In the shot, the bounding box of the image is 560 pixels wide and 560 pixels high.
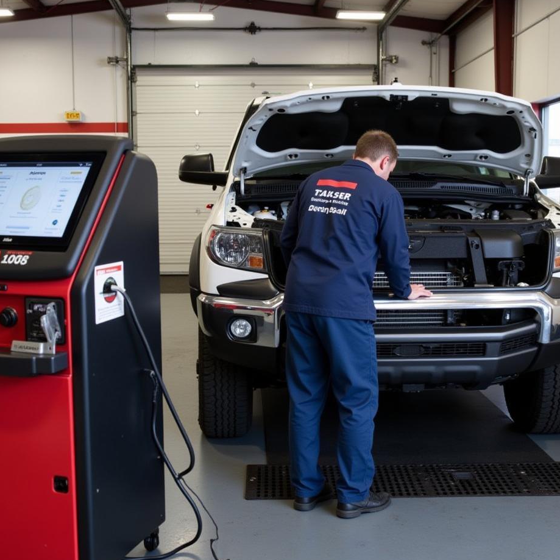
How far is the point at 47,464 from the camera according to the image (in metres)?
1.99

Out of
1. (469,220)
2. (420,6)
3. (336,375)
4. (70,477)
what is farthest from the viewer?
(420,6)

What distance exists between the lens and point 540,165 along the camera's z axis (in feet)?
12.8

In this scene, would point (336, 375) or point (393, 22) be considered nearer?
point (336, 375)

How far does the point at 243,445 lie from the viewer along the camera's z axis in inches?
141

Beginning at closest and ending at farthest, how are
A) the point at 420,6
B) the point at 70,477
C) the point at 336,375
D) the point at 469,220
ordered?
the point at 70,477 < the point at 336,375 < the point at 469,220 < the point at 420,6

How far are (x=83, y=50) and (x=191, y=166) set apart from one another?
9.78 metres

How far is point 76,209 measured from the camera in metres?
2.01

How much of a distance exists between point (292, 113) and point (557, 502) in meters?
2.15

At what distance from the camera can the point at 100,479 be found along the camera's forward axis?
203cm

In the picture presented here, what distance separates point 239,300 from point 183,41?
1056 cm

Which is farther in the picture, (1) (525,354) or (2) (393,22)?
(2) (393,22)

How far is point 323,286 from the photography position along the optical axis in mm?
2603

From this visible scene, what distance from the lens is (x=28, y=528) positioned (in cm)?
204

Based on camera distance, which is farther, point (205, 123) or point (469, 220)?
point (205, 123)

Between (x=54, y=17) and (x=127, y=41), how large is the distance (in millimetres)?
1421

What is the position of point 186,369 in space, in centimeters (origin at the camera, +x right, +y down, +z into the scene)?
(-67, 65, 517)

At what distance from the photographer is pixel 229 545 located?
8.35 ft

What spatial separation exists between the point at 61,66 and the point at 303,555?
1195 cm

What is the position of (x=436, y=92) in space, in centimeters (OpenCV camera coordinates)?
(74, -89, 338)

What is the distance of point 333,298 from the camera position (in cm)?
258

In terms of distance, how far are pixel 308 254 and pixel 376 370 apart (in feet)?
1.71

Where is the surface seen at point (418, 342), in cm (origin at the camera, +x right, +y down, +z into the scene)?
(57, 25, 293)
